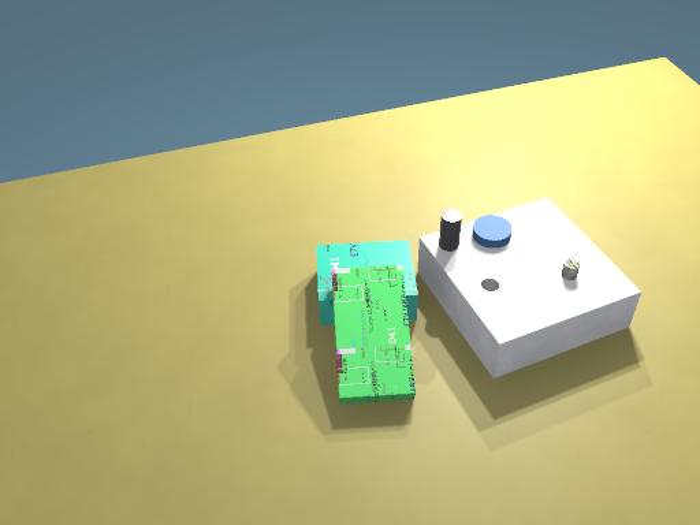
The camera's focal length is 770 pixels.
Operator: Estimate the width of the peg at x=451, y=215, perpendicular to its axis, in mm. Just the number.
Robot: 21
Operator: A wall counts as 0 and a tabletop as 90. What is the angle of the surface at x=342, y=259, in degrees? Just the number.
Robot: 90
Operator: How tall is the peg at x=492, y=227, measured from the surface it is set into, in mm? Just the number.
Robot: 11
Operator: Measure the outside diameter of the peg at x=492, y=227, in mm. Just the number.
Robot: 40
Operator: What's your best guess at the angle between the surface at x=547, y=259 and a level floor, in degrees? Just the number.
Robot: 0
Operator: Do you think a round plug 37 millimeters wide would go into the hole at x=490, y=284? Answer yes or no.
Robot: no
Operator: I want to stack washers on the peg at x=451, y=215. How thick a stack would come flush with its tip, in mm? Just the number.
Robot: 40
